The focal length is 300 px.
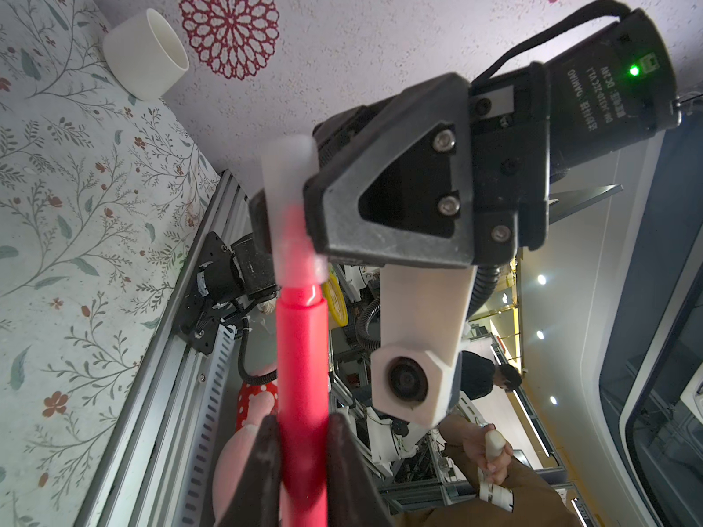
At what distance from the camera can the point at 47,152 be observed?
260mm

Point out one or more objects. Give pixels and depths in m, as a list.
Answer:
- red pen [301,347]: 0.080 m

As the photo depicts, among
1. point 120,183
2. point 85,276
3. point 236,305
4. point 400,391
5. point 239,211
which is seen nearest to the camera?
point 400,391

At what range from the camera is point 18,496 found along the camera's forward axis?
0.174 metres

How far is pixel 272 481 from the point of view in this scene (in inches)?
2.62

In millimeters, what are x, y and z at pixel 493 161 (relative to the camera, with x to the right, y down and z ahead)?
(55, -38, 128)

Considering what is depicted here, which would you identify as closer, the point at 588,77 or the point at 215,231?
the point at 588,77

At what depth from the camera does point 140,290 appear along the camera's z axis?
1.055 feet

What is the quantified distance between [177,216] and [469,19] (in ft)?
1.955

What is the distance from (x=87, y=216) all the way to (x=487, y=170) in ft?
1.235

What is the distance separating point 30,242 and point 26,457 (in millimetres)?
165

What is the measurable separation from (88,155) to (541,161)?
0.433 meters

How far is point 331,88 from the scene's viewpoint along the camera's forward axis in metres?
0.580

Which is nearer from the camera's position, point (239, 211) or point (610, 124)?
point (610, 124)

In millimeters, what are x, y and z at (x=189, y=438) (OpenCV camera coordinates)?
(-193, 195, 326)

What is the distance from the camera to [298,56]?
0.536 meters

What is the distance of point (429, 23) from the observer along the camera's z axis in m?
0.545

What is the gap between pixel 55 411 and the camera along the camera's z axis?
208 mm
